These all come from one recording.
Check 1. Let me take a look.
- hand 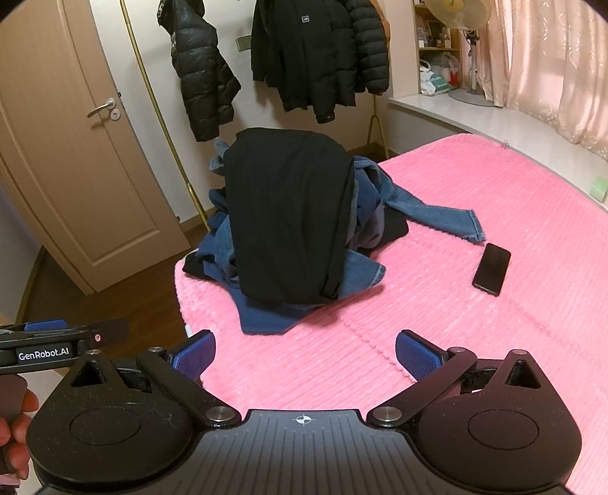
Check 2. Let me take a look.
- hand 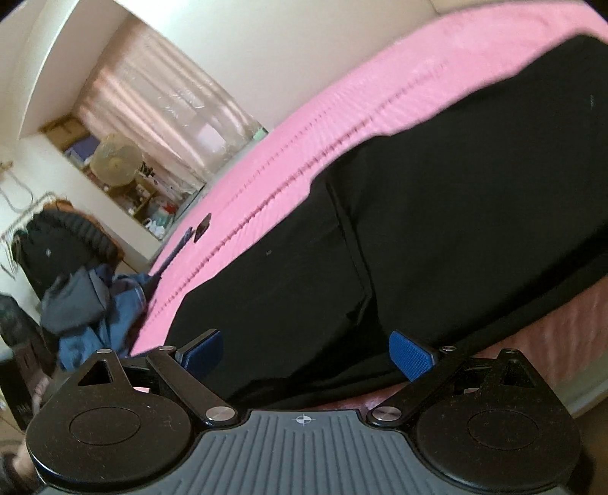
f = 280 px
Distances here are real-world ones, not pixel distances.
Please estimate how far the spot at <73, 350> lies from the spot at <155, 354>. around 94.3 centimeters
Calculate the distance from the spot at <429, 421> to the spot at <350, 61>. around 160.5 centimeters
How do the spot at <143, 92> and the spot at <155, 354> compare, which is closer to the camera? the spot at <155, 354>
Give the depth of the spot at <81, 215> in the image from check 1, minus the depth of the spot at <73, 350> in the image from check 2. 59.9 centimeters
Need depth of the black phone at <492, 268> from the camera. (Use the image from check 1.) around 60.9 centimeters
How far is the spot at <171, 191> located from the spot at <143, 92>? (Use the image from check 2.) around 100.3 centimeters
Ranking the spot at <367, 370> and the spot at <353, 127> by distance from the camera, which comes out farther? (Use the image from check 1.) the spot at <353, 127>
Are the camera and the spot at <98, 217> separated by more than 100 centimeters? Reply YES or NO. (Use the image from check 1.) YES
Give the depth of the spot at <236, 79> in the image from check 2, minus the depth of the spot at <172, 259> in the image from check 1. -35.9 centimeters
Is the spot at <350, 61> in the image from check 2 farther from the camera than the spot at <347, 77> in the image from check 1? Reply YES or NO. YES
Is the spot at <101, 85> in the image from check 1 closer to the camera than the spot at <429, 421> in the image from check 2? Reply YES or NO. NO
